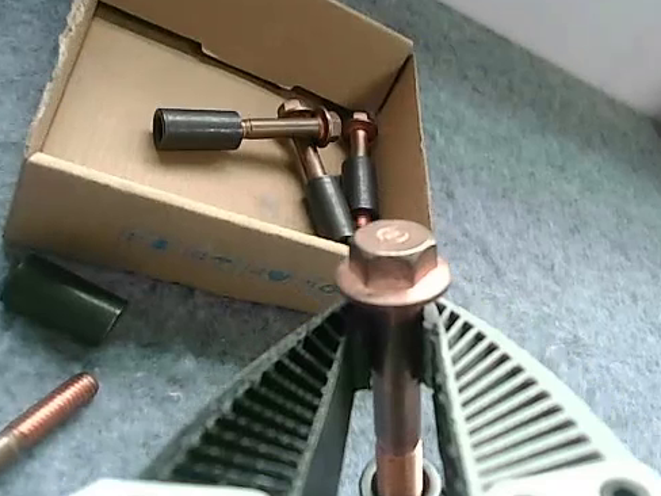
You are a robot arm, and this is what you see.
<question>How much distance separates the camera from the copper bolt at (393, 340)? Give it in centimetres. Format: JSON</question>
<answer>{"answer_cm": 11.4}</answer>
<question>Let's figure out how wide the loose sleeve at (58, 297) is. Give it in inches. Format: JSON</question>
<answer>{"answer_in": 0.8}</answer>
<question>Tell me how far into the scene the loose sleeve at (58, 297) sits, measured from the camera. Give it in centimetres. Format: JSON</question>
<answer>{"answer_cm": 19.7}</answer>
